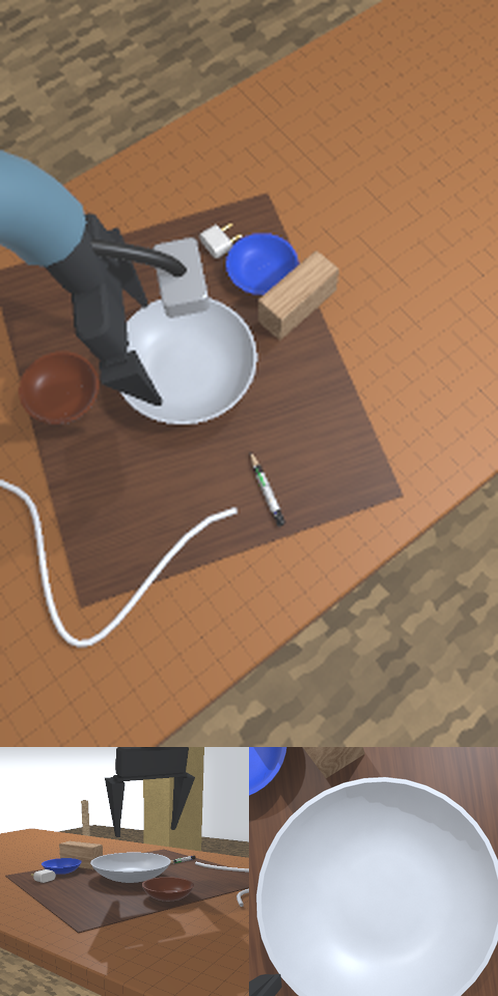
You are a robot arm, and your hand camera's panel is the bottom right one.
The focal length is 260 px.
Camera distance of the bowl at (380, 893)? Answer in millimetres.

About 195 mm from the camera.

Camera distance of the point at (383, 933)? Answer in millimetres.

About 193 mm from the camera.

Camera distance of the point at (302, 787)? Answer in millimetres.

About 211 mm from the camera.

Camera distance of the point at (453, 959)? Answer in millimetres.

About 173 mm from the camera.

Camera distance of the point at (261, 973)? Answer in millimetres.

About 207 mm from the camera.

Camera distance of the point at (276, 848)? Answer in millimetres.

About 177 mm from the camera.

